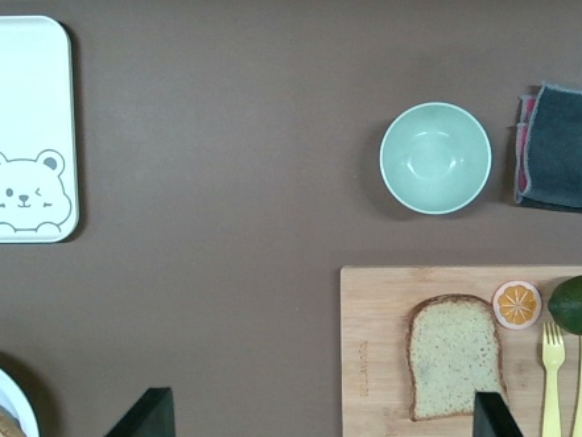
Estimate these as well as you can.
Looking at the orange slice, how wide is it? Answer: 5.6 cm
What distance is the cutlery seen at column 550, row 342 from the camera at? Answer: 58.7 cm
